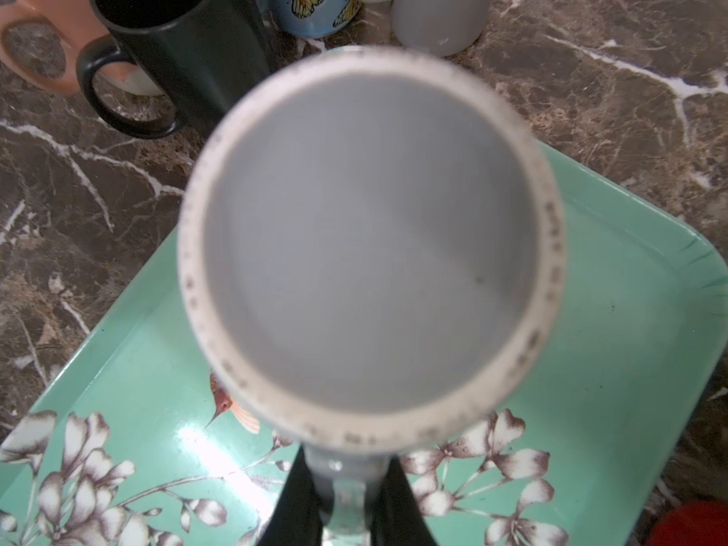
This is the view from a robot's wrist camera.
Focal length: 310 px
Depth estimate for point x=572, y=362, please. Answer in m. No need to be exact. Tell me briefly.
Approximately 0.19 m.
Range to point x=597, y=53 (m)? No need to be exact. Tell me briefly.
It's roughly 0.24 m from the lens.
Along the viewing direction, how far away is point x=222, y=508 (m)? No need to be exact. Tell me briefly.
Depth: 0.18 m.
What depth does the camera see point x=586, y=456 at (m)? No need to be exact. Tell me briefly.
That's 0.18 m.
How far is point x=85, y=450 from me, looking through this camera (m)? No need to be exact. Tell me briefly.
It's about 0.19 m away.
